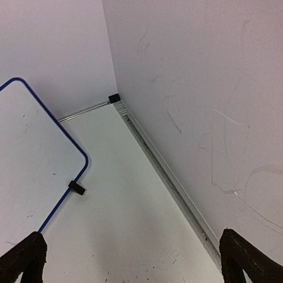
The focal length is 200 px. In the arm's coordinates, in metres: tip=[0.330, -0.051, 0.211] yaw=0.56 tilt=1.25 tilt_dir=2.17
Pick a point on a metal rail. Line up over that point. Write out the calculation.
Metal rail: pixel (167, 177)
Spot straight below the gripper: (153, 281)
Error right in the picture ≈ 0.036 m
Error up in the picture ≈ 0.184 m
Picture right, in the arm's axes = (cos(yaw), sin(yaw)) = (cos(0.56), sin(0.56)) = (0.847, 0.531)
Picture up, in the arm's axes = (-sin(yaw), cos(yaw)) = (-0.531, 0.847)
Move = error right × picture right + error up × picture up = 0.036 × (0.847, 0.531) + 0.184 × (-0.531, 0.847) = (-0.067, 0.175) m
New position = tip + move = (0.330, -0.051) + (-0.067, 0.175) = (0.263, 0.124) m
Distance to move = √((-0.067)² + 0.175²) = 0.187 m
Lined up before moving (within 0.02 m)? 0.187 ≥ 0.02, so no
